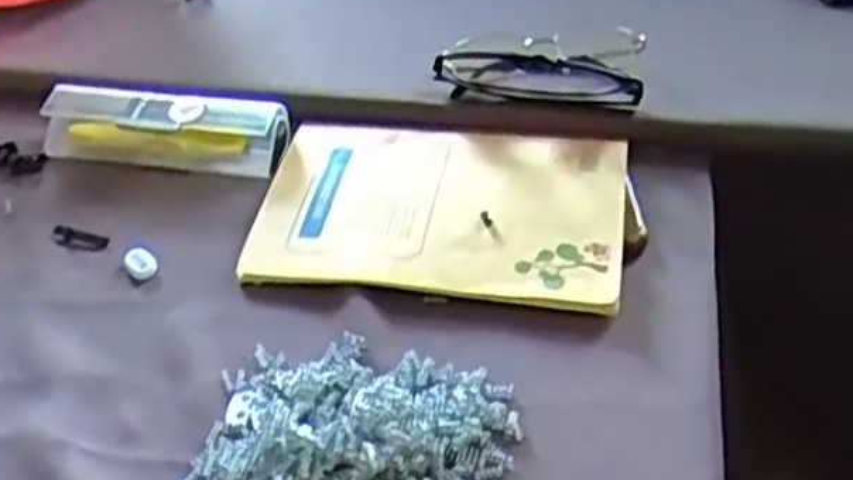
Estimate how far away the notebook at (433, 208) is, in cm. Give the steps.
Edge pixels: (263, 198), (625, 228)
Real span ≈ 20.9 cm
Span in the image = √((625 − 263)² + (228 − 198)²) = 363 px
Focal length ≈ 980 px
Distance from the camera = focal length × real span ÷ span in the image = 980 × 20.9 ÷ 363 = 56.4 cm
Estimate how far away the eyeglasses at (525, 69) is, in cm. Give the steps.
Edge pixels: (432, 71), (642, 81)
Real span ≈ 13.5 cm
Span in the image = √((642 − 432)² + (81 − 71)²) = 210 px
Distance from the camera = focal length × real span ÷ span in the image = 980 × 13.5 ÷ 210 = 63.0 cm
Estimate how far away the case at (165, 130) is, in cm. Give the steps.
Edge pixels: (40, 114), (290, 135)
Real span ≈ 15.8 cm
Span in the image = √((290 − 40)² + (135 − 114)²) = 251 px
Distance from the camera = focal length × real span ÷ span in the image = 980 × 15.8 ÷ 251 = 61.7 cm
